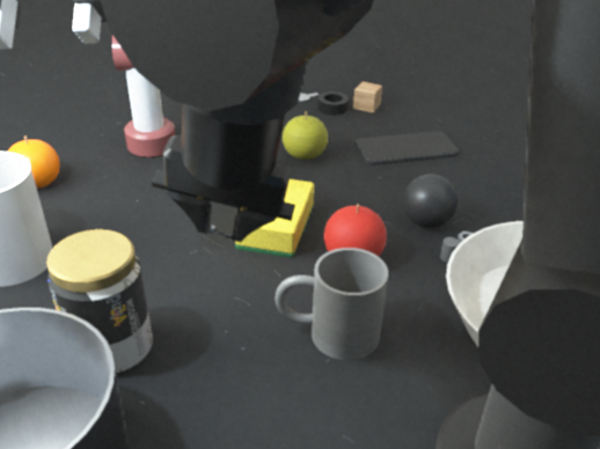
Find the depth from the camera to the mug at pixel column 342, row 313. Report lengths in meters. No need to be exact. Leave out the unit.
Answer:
0.58
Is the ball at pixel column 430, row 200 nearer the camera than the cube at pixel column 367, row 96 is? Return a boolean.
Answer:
True
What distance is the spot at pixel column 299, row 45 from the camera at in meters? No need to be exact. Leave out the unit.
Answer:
0.32
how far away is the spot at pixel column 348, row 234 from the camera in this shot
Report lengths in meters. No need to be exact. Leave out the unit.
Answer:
0.69
